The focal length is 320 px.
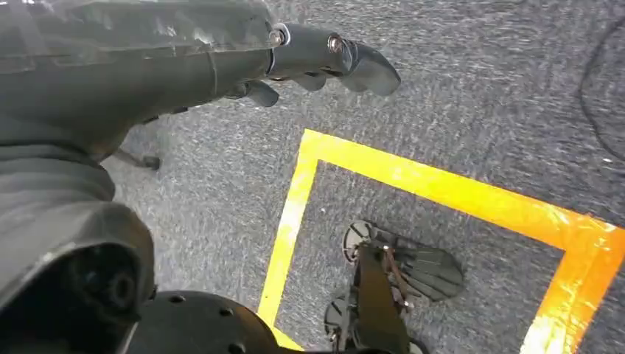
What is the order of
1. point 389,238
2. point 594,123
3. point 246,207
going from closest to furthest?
point 594,123 → point 389,238 → point 246,207

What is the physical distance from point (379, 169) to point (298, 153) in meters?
0.203

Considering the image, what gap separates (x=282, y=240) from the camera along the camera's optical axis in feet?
2.516

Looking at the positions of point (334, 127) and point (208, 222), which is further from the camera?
point (208, 222)

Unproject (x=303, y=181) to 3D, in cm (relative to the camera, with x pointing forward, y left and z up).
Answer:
(72.6, 3.4, -0.7)

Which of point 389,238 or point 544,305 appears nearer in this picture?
point 544,305

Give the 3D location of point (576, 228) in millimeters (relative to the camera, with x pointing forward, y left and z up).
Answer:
(455, -378, -73)

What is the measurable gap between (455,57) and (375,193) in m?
0.282

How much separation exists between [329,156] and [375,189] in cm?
12.7

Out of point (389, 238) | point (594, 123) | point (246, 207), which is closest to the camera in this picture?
point (594, 123)

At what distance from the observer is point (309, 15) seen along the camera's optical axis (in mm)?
707

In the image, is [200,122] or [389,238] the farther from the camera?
[200,122]

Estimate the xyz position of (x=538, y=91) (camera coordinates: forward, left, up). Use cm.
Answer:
(47.8, -33.7, 13.3)

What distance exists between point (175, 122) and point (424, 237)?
813 millimetres

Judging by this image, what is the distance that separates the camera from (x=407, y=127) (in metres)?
0.591

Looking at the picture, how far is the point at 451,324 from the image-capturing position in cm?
55.4

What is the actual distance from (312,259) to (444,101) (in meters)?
0.431

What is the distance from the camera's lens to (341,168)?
2.198 ft

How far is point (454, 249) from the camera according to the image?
1.797 ft

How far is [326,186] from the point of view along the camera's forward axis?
2.271 ft

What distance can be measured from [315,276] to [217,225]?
346mm

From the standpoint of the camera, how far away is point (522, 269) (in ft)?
1.616

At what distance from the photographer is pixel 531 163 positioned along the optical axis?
485 millimetres
